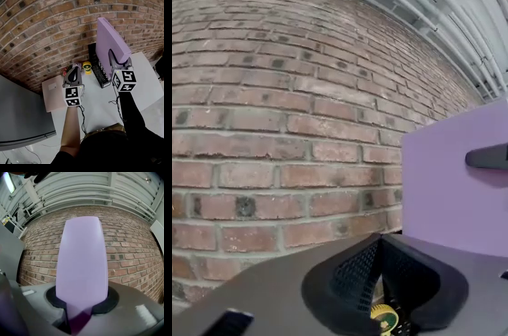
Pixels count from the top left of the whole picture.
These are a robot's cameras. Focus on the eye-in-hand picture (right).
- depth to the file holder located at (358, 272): 7.7 cm
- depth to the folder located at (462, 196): 15.7 cm
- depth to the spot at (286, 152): 29.4 cm
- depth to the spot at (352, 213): 30.9 cm
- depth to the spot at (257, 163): 27.1 cm
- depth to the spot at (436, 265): 5.0 cm
